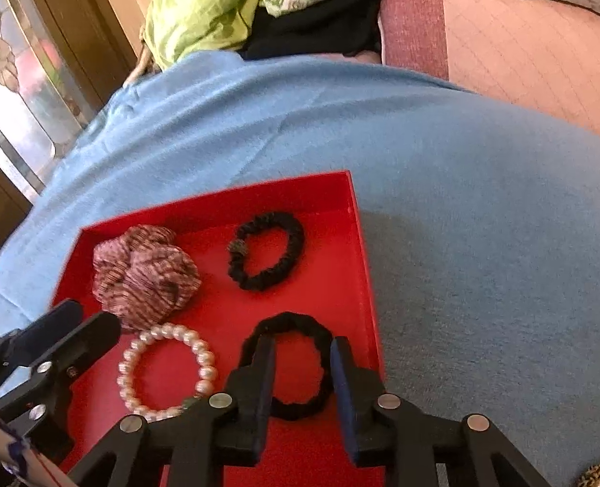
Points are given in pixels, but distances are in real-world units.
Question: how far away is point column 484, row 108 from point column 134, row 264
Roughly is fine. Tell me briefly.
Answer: The distance is about 38 cm.

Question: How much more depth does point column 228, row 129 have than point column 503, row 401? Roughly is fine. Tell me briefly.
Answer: The gap is 19 cm.

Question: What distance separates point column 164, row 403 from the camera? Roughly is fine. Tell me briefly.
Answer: Close to 14 cm.

